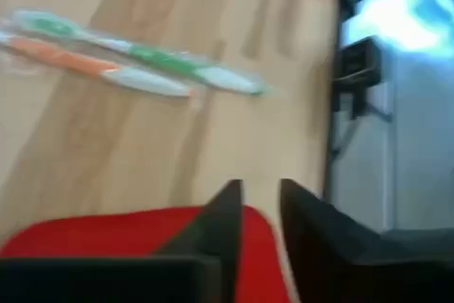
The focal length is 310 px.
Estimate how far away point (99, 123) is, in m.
0.196
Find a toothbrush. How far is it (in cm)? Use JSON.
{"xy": [41, 22], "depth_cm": 19.0}
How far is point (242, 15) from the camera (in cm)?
29.3
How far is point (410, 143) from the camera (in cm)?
207.1
